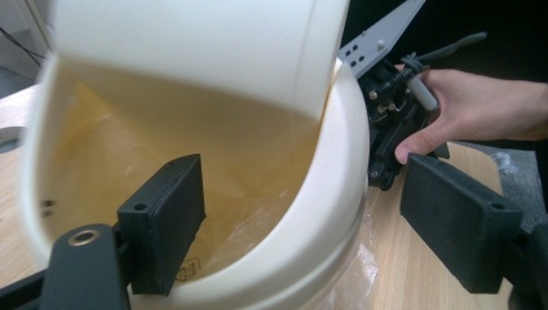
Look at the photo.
distance from camera to the bin at (323, 213): 0.078m
d(the point at (327, 234), the bin at (323, 213)): 0.007m
foreground pick, the point at (438, 221) vs the point at (383, 181): the point at (438, 221)
the point at (491, 202) z distance from camera: 0.067m
range to the point at (17, 128): 0.324m
